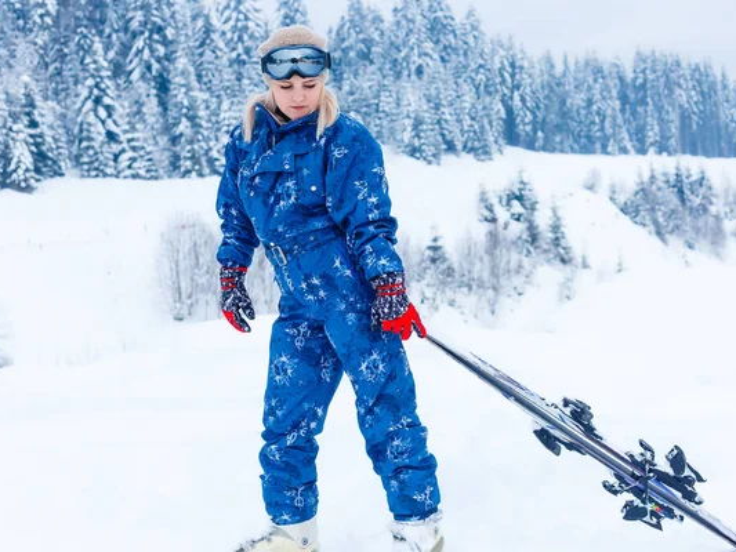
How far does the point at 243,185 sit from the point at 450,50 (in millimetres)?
71328

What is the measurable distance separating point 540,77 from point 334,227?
2950 inches

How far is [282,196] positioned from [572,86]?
79.6 meters

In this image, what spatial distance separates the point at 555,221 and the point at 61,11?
39423 mm

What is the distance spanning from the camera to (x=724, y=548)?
2293 millimetres

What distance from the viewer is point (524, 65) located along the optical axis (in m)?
67.6

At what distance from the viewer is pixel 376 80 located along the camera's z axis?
175 feet

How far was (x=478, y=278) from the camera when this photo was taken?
1320 inches

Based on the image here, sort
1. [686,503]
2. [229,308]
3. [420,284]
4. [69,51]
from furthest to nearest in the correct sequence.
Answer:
[69,51]
[420,284]
[229,308]
[686,503]

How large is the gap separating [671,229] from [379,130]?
25130 millimetres

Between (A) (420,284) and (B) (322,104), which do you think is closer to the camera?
(B) (322,104)

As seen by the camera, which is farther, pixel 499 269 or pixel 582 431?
pixel 499 269

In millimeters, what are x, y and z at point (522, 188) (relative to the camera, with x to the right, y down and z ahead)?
(9928, -5627, 39425)

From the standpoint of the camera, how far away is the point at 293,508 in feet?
7.96

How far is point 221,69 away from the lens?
47.3 m

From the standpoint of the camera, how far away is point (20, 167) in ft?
114

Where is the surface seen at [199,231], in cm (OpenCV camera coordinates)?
(-767, -204, 2840)

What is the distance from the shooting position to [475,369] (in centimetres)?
244

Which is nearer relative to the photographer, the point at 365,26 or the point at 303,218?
the point at 303,218

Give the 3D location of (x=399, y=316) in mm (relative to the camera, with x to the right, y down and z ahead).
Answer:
(114, 146, 2216)

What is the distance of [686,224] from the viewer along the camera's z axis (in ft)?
146

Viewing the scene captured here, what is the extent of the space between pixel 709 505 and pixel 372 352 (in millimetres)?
1640

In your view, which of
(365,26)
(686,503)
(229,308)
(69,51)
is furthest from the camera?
(365,26)
